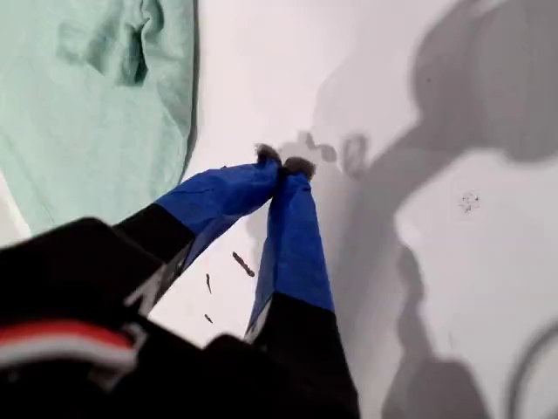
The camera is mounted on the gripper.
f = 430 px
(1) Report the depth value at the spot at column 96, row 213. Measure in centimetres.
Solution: 28.8
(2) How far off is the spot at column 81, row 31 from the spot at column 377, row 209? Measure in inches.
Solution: 8.3
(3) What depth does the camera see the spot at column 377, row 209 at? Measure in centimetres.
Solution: 16.3
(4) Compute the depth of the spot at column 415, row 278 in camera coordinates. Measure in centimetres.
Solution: 15.8
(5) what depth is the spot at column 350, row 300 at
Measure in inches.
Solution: 7.0
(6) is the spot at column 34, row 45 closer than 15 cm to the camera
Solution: No
